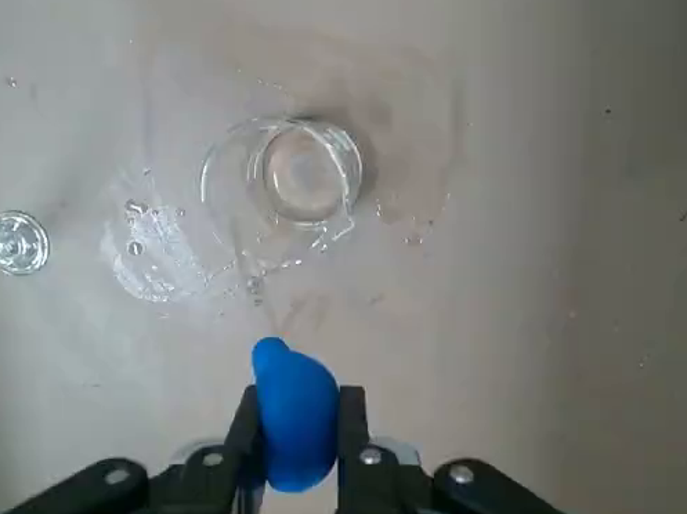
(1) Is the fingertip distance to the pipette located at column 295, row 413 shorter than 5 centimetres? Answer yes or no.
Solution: yes
